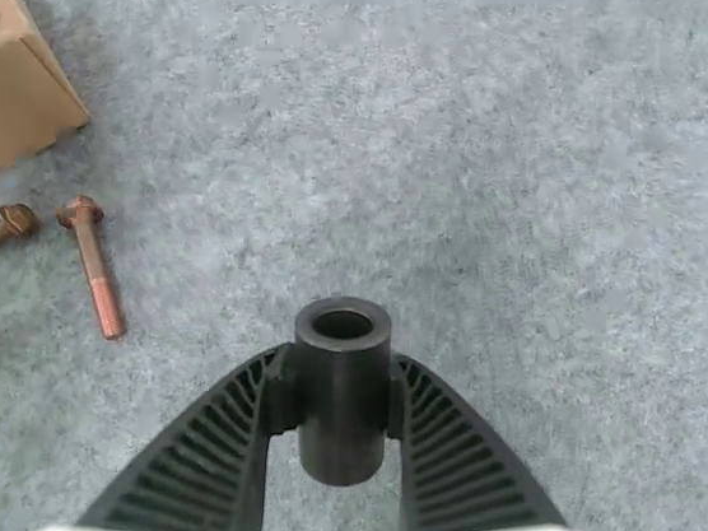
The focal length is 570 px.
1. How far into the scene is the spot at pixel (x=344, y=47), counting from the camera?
13.0 inches
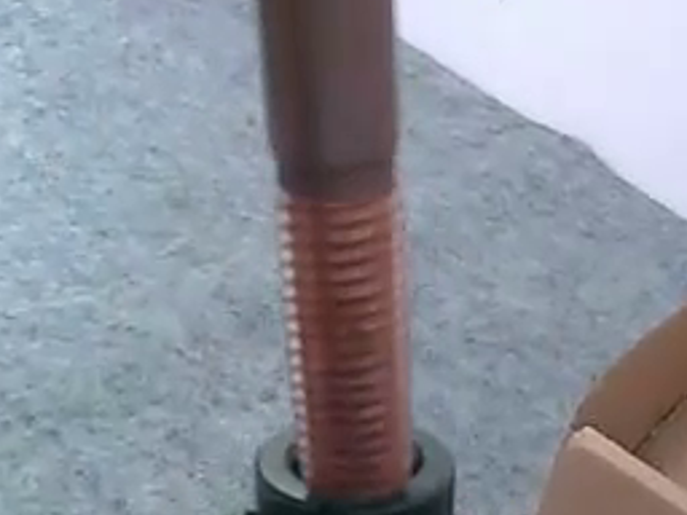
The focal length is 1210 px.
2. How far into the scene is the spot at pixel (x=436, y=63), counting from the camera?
24.7 inches
